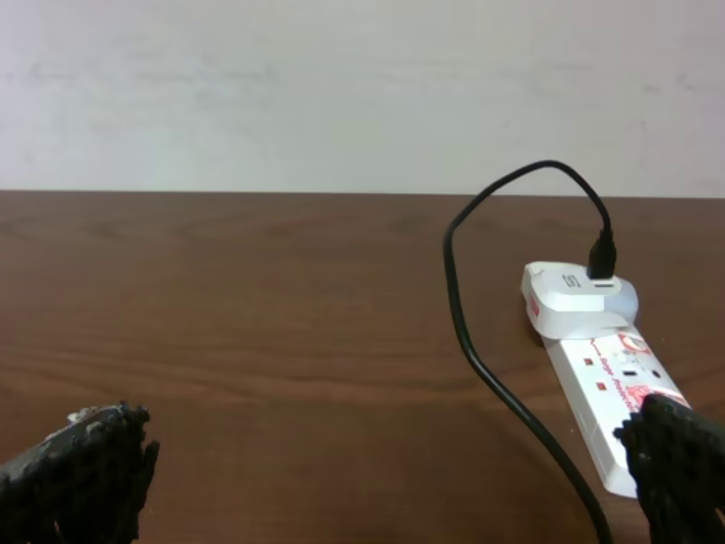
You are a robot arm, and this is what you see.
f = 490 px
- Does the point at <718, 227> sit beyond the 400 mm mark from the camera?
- yes
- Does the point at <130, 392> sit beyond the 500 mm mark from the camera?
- no
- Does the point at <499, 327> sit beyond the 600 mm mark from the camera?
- no
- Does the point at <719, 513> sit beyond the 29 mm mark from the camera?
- yes
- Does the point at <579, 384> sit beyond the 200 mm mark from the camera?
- yes
